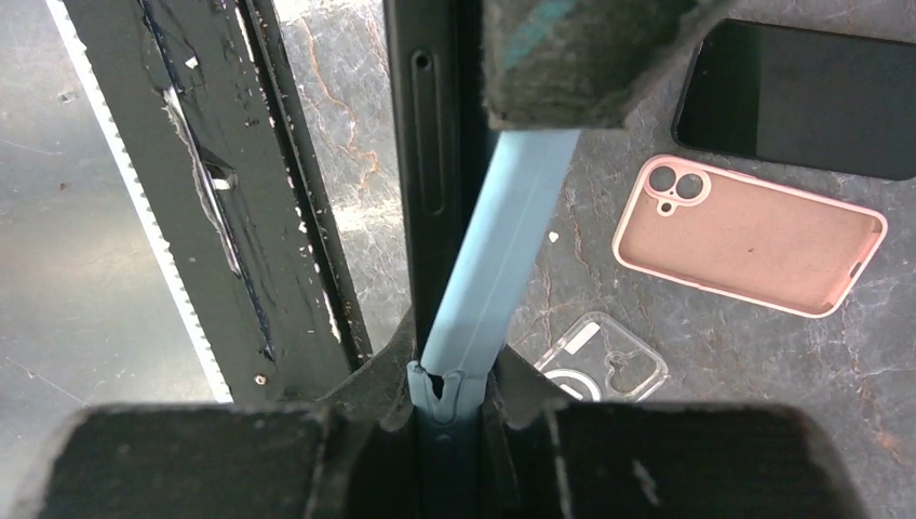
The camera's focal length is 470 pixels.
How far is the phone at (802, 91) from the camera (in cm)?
25.3
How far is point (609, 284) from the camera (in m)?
0.325
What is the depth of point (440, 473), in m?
0.081
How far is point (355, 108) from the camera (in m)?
0.305
